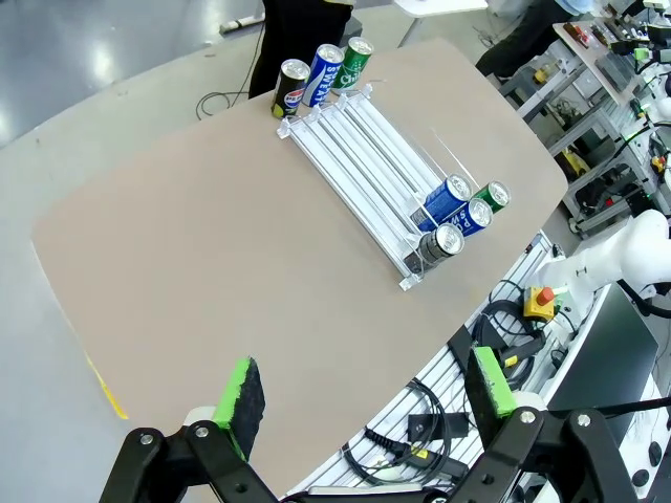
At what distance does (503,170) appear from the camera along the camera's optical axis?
0.869 meters

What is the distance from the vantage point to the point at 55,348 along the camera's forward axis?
1.145m

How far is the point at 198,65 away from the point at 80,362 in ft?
5.033

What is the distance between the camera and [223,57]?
1806mm

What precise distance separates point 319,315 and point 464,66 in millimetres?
862

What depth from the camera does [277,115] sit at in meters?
0.693

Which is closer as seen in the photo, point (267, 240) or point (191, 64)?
point (267, 240)

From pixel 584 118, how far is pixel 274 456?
2.224 m

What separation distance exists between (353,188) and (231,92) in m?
1.372

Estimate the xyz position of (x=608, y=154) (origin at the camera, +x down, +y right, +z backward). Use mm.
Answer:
(-704, 1890, -2082)

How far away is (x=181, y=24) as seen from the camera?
180.5 cm

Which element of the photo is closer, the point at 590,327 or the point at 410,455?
the point at 410,455

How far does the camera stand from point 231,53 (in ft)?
5.996

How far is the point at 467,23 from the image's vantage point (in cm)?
284.3

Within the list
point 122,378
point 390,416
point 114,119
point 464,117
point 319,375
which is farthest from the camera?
point 114,119

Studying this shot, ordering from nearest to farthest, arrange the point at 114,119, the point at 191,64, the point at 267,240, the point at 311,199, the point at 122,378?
the point at 122,378 < the point at 267,240 < the point at 311,199 < the point at 114,119 < the point at 191,64

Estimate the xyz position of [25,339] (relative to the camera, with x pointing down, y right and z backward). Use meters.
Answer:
(0.320, -1.199, -1.097)

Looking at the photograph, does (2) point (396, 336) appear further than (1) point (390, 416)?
No

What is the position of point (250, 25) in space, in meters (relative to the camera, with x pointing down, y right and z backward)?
(-1.381, -0.510, -1.948)

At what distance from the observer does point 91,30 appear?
160.6cm

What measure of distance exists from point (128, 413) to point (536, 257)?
1.063 metres

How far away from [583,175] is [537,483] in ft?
6.426

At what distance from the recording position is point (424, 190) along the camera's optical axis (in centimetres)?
74.7
